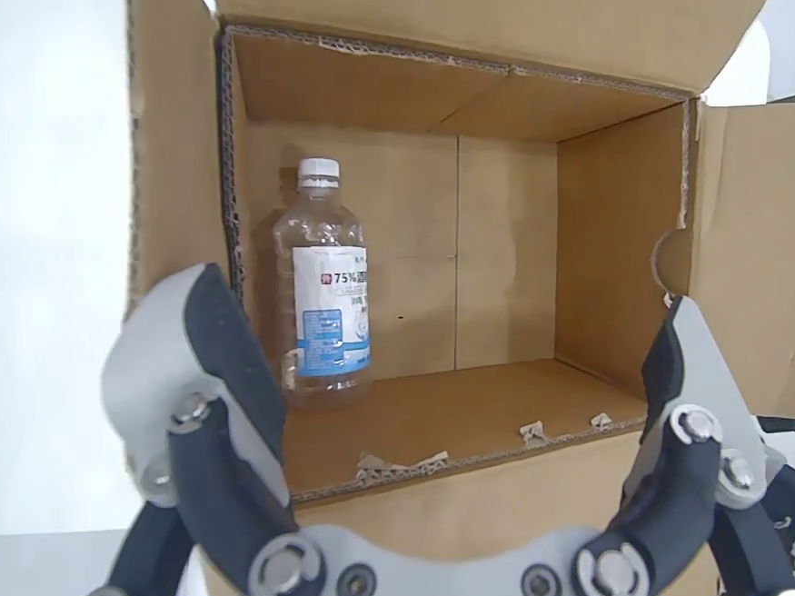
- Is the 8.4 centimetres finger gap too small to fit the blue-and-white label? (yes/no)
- no
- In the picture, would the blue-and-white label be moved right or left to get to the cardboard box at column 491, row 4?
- right
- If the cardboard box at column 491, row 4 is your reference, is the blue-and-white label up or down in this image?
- down
